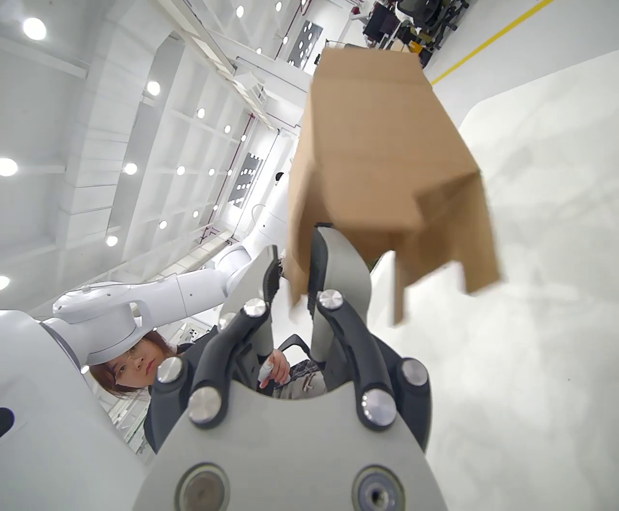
Query: i need the depth for the spot at pixel (150, 53)
No need to be exact. Don't use digits.
Result: Three hundred forty-nine centimetres
Query: Please compute the straight-line distance between the spot at pixel (300, 389) and the spot at pixel (482, 460). No need to be exact. Don't use digits.
Result: Fifty-eight centimetres
Query: Pick the nearer of the spot at pixel (131, 224) and the spot at pixel (201, 138).
Result: The spot at pixel (131, 224)
Query: What's the distance from my viewpoint to the spot at pixel (211, 220)? No need to be exact. Don't use digits.
Result: Seven hundred twenty-nine centimetres
Query: Does the gap between the lens and the spot at pixel (300, 389) exceed 90 centimetres? Answer yes or no.
Result: No
Query: Am I right that the spot at pixel (482, 460) is closer to the camera than the spot at pixel (119, 82), or not? Answer yes or no.
Result: Yes
Query: distance from the spot at pixel (131, 224) to the spot at pixel (150, 53)? No need to be exact. Don't use digits.
Result: Three hundred eight centimetres
